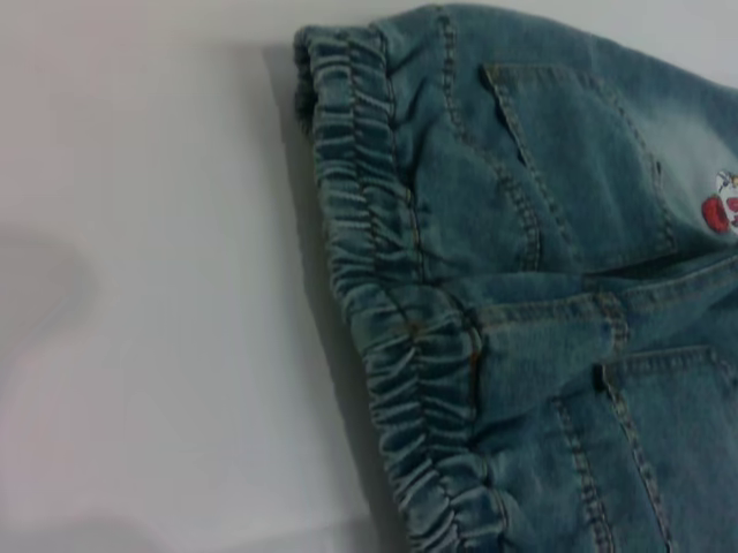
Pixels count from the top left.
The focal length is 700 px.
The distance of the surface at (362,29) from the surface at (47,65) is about 124 mm.
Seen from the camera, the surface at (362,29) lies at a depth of 294 mm.
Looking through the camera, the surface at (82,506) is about 192 mm away.
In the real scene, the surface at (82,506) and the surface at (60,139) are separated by 115 mm, point to point.
